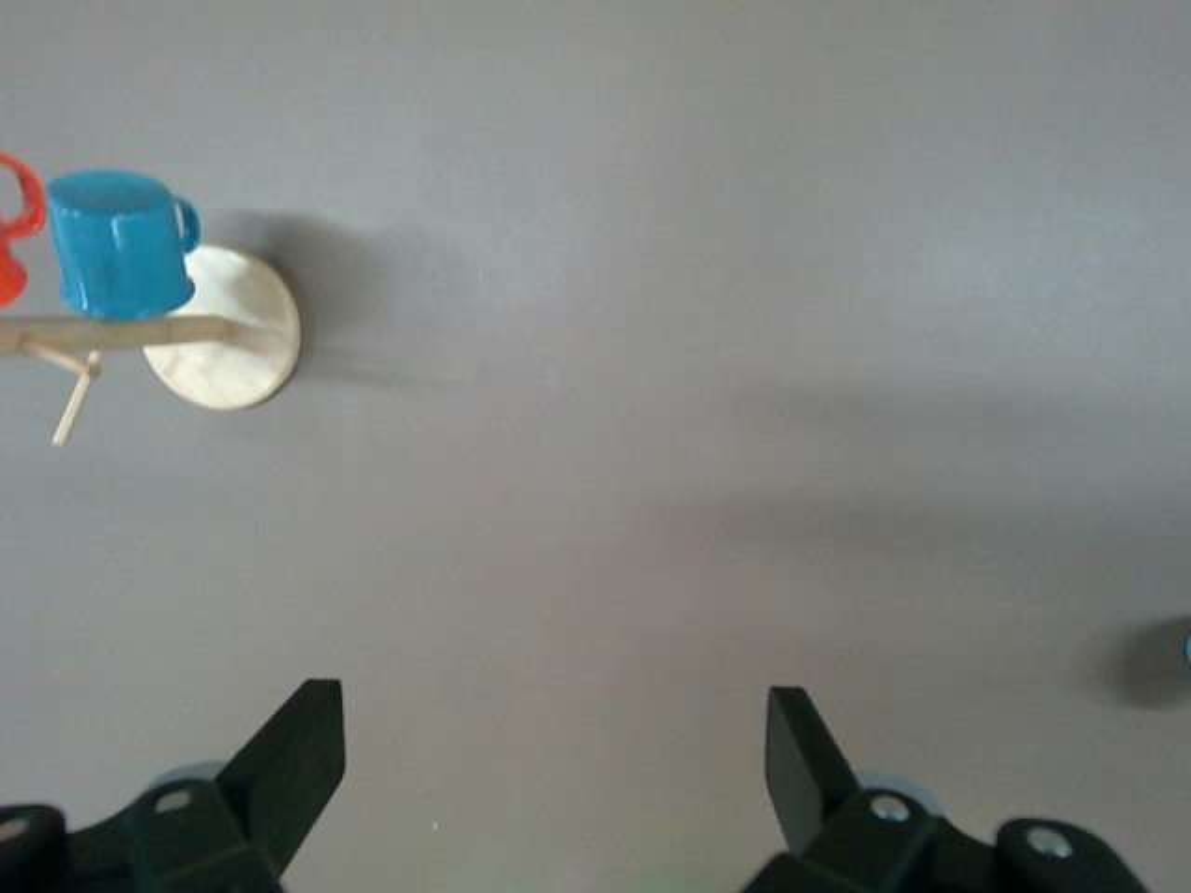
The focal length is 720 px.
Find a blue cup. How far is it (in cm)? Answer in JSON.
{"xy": [125, 233], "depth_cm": 42.4}
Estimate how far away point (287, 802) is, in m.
0.127
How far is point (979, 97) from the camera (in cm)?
52.6
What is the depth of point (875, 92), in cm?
52.9
